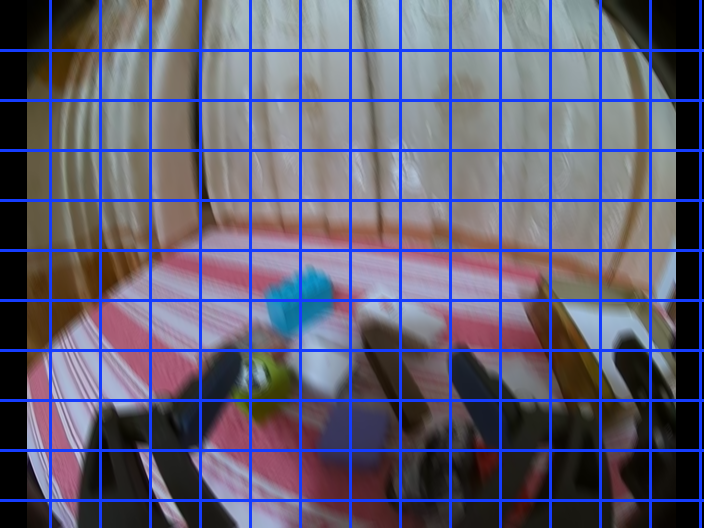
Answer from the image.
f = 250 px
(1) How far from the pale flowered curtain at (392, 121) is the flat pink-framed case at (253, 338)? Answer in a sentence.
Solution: The segment joining the flat pink-framed case at (253, 338) and the pale flowered curtain at (392, 121) has a length of 33.0cm.
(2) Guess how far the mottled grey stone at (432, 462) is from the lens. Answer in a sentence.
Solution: The camera sees the mottled grey stone at (432, 462) at a depth of 8.9cm.
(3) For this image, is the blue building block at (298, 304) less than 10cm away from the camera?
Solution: No
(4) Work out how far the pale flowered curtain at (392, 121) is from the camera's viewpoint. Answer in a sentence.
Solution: The pale flowered curtain at (392, 121) has a depth from the camera of 30.0cm.
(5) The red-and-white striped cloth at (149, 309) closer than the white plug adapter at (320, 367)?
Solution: No
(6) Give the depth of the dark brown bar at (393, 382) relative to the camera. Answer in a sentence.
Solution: The z-distance from the camera to the dark brown bar at (393, 382) is 16.0cm.
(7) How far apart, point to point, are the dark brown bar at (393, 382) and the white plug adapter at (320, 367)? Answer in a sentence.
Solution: The dark brown bar at (393, 382) and the white plug adapter at (320, 367) sit about 5.5cm from each other.
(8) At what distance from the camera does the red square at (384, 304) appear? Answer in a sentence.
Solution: The distance between the lens and the red square at (384, 304) is 23.2cm.
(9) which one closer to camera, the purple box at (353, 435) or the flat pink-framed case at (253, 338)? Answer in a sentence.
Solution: Of the purple box at (353, 435) and the flat pink-framed case at (253, 338), the shallower in depth is the purple box.
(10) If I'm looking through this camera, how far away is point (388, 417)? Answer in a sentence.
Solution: Point (388, 417) has a depth from the camera of 14.0cm.
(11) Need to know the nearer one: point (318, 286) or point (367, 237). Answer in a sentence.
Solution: Between point (318, 286) and point (367, 237), the one that comes first in depth is point (318, 286).
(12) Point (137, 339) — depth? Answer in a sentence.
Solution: The camera is separated from point (137, 339) by 20.9cm.
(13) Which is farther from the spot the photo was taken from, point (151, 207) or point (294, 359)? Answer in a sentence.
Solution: For point (151, 207) versus point (294, 359), the deeper object is point (151, 207).
